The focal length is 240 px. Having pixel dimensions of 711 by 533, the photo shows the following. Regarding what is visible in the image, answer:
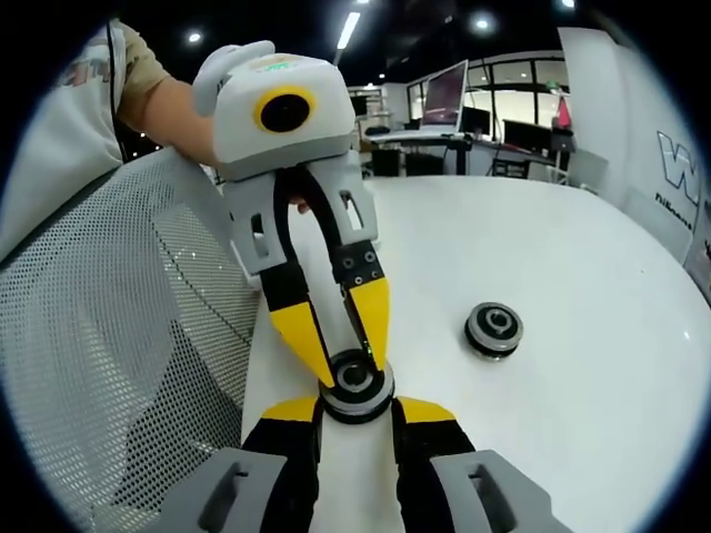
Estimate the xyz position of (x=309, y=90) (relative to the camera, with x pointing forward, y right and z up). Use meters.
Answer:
(0.079, -0.022, 0.088)

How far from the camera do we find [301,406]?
0.09m

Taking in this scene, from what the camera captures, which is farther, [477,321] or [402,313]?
[402,313]

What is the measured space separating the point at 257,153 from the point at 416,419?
5.55 inches

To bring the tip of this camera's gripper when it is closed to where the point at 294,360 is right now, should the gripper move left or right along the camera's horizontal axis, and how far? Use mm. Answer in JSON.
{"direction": "left", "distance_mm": 49}

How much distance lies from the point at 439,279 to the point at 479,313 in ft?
0.23

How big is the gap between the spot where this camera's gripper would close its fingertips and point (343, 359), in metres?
0.02

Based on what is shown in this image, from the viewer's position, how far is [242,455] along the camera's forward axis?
5.0cm

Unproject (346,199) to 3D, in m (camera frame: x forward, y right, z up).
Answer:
(0.129, -0.007, 0.048)

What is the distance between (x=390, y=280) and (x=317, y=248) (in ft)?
0.36

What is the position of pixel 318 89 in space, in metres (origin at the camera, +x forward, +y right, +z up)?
(0.081, -0.019, 0.089)

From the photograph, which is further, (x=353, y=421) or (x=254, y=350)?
(x=254, y=350)

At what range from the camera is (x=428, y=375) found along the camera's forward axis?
136 mm

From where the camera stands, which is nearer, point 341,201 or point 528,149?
point 341,201

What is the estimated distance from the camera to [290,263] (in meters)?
0.12

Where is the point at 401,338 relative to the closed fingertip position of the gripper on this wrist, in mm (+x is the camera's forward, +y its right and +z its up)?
(38, 27, 22)

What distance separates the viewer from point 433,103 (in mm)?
597

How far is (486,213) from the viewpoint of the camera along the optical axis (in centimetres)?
33.6

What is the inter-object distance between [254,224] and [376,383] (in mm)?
109

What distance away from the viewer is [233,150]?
0.300ft

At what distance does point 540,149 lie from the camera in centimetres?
163.6

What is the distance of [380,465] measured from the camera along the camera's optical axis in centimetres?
9.5

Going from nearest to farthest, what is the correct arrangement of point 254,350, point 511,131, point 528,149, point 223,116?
point 223,116, point 254,350, point 528,149, point 511,131

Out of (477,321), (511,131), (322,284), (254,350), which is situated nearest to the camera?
(477,321)

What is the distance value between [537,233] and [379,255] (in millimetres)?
255

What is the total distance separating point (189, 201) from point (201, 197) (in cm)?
2.0

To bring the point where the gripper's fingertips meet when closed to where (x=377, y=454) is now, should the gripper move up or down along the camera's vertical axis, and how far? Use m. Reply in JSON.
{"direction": "down", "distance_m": 0.030}
